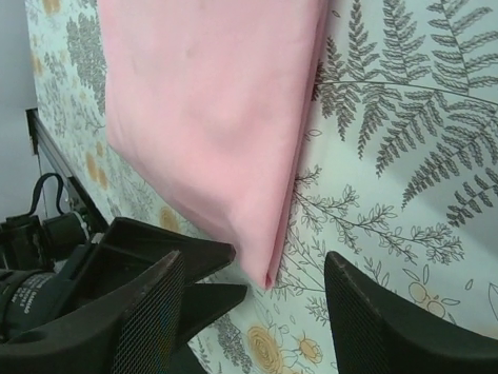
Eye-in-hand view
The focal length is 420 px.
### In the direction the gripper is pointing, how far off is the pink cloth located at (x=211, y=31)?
149 millimeters.

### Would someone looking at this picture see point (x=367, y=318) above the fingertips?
No.

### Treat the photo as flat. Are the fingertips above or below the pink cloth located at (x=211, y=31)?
Below.

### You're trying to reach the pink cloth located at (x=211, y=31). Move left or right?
Left.

